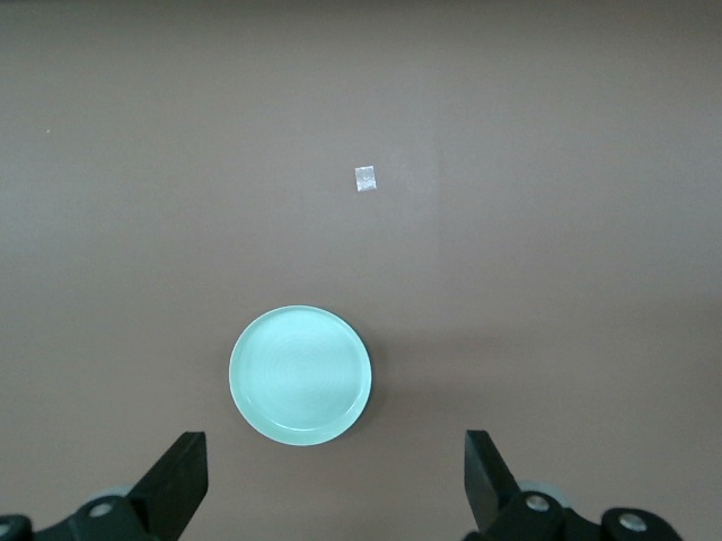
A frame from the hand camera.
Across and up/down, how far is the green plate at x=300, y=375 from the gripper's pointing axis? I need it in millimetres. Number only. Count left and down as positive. (+75, +106)
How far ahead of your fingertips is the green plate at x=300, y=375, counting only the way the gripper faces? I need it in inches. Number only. 15.9
